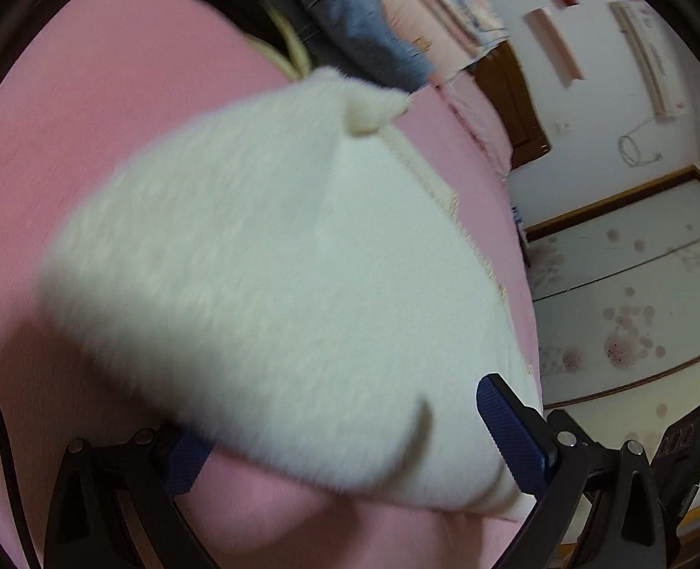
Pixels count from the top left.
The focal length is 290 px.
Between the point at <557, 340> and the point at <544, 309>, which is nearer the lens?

the point at <557, 340>

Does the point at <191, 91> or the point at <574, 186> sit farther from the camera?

the point at <574, 186>

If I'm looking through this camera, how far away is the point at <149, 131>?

0.10 m

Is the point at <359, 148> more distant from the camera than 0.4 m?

no

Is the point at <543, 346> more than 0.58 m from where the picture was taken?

yes

